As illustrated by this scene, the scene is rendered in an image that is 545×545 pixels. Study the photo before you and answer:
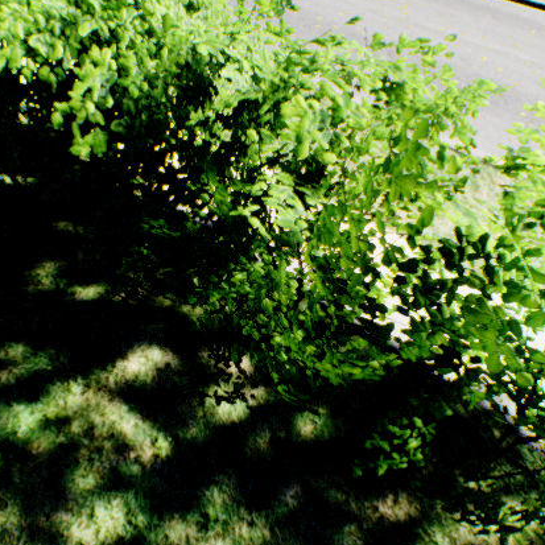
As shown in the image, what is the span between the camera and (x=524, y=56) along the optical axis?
27.2ft

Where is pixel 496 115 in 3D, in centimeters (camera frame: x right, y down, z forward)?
(309, -214, 622)

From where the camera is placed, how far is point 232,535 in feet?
6.64

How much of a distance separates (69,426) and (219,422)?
85 centimetres

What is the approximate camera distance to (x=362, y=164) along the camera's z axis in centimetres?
247

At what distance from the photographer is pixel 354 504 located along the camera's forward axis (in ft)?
7.30

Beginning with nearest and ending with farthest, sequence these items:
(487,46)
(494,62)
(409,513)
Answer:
(409,513) → (494,62) → (487,46)

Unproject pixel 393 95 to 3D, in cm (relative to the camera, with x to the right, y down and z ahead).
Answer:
(54, -80, 202)

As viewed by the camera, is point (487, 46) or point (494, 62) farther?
point (487, 46)

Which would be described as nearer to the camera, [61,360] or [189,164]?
[189,164]

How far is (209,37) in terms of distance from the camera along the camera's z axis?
168 cm

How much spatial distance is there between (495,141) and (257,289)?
4.85 metres

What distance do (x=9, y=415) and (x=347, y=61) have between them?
2432mm

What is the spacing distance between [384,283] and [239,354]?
1.23m

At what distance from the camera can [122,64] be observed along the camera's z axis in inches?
67.7

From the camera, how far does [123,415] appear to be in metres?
2.37

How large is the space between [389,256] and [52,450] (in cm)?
204

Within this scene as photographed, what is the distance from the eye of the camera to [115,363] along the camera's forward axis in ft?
8.51

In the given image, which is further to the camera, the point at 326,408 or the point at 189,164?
the point at 326,408

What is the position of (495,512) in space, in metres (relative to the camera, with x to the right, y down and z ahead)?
(1.08, 1.18, 2.05)

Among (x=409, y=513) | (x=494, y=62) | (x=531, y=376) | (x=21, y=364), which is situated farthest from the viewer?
(x=494, y=62)

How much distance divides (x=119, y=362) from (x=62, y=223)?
1.48 metres

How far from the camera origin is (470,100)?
1.69 meters
